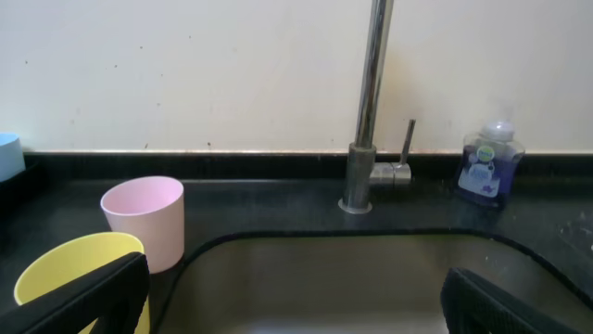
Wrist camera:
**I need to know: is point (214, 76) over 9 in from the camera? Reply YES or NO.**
YES.

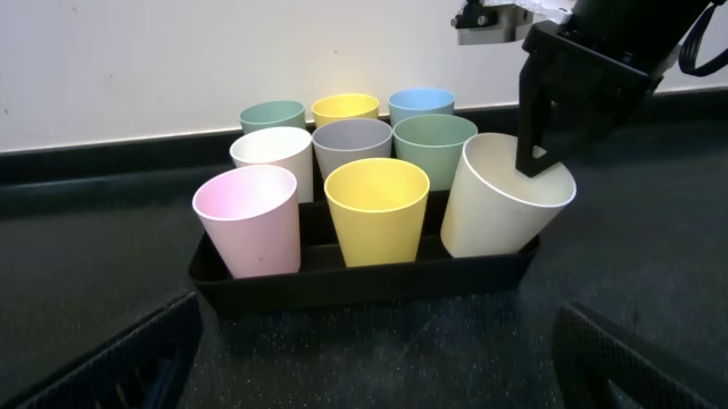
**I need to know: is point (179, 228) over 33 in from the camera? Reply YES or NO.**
NO.

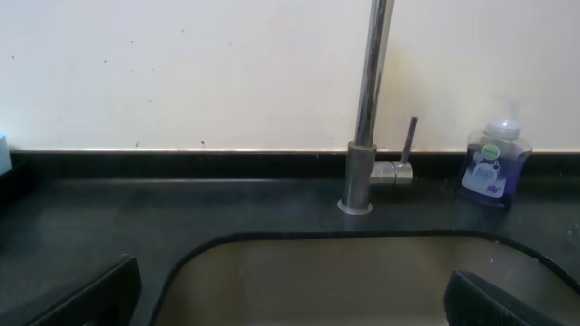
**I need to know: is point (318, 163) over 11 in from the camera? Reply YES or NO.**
YES.

